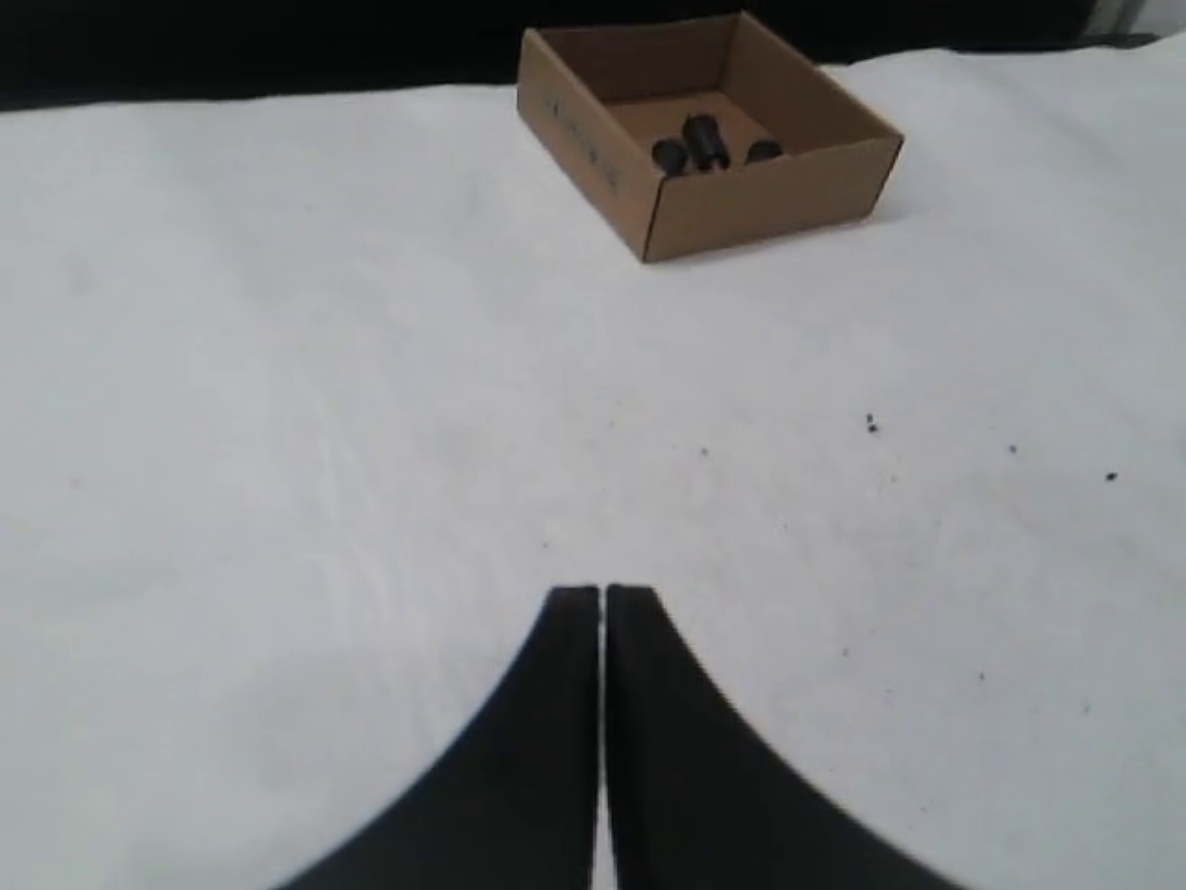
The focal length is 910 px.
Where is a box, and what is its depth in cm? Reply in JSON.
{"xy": [636, 88], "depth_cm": 54.2}
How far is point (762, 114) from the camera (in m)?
0.55
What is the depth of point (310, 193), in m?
0.43
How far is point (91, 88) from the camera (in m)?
0.48
